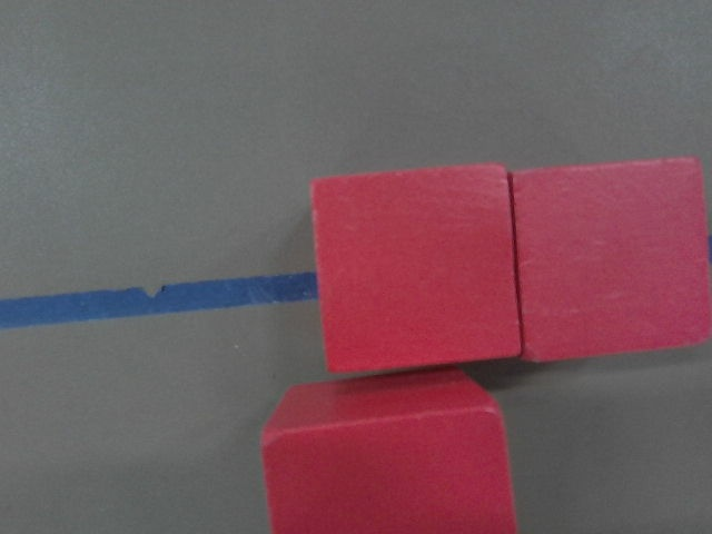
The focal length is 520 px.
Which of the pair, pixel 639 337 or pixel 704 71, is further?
pixel 704 71

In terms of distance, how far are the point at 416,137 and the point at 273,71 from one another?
0.180 ft

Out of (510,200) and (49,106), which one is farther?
(49,106)

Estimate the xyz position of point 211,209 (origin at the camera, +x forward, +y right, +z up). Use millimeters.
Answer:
(179, -50, 21)

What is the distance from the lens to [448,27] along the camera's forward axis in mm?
181

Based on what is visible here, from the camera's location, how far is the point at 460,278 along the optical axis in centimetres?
13.4

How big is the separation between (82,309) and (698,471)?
228mm

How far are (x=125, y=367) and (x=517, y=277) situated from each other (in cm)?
13.4

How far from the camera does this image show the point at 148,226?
7.03 inches

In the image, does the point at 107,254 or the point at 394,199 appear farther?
the point at 107,254

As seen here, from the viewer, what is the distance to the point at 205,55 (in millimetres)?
178

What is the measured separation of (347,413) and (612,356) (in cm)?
11.5

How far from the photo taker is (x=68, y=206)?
0.581ft

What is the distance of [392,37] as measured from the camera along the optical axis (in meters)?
0.181

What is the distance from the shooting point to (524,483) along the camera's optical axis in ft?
0.612

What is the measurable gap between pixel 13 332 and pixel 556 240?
0.178m

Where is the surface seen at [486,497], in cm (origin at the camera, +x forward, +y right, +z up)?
(11.3, 2.9, -5.0)

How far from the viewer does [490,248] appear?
0.440 feet

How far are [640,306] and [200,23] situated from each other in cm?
16.5

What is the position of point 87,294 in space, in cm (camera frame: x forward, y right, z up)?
(17.8, -9.3, -0.9)

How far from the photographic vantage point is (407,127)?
7.15 inches
